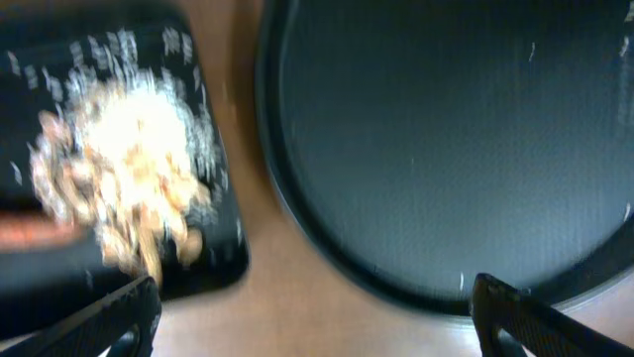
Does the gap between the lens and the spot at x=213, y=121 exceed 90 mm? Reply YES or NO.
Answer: YES
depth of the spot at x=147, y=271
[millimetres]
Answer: 234
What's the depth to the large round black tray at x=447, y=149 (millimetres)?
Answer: 242
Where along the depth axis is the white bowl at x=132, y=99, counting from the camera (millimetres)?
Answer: not in frame
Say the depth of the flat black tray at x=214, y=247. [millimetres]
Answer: 239
